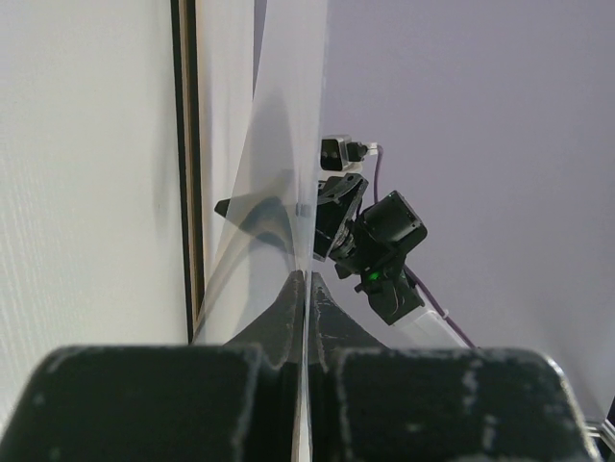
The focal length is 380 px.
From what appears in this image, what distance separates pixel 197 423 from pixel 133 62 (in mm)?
305

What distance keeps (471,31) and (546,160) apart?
0.307m

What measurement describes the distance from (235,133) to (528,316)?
2.609ft

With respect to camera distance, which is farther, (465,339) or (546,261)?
(546,261)

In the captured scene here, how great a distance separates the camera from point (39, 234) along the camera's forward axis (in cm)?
19.5

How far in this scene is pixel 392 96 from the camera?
76.3 cm

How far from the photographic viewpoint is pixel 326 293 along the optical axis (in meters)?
0.120

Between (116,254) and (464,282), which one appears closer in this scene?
(116,254)

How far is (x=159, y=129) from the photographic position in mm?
323

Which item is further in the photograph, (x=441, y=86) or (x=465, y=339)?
(x=441, y=86)

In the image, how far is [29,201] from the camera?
0.609 ft

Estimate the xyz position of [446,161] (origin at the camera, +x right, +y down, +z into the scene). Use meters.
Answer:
(0.287, -0.154, 0.794)

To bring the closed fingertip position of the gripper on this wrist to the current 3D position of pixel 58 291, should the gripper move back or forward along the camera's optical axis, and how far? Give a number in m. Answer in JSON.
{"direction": "forward", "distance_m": 0.062}

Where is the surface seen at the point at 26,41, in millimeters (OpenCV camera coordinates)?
(-136, -92, 178)

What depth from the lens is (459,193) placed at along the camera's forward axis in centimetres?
81.3

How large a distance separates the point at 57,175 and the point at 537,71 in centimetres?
84.0

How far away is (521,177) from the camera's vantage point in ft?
2.608

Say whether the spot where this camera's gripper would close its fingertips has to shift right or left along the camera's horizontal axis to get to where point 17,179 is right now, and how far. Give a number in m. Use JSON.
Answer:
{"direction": "left", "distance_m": 0.138}

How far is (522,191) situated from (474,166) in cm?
12.1

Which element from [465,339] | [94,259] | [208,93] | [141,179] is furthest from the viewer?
[465,339]

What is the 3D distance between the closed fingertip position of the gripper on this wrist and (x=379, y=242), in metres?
0.333

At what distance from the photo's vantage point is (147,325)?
329 millimetres

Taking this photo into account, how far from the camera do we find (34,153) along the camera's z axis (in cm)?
18.7

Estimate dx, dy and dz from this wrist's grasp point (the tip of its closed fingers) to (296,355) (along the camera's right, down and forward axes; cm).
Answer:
(-0.1, 0.6, -7.7)

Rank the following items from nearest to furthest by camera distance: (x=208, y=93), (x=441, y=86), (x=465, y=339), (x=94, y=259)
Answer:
1. (x=94, y=259)
2. (x=208, y=93)
3. (x=465, y=339)
4. (x=441, y=86)

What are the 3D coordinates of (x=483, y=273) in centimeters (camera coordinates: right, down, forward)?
(40.1, 9.2, 86.7)

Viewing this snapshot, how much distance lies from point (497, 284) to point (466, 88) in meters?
0.446
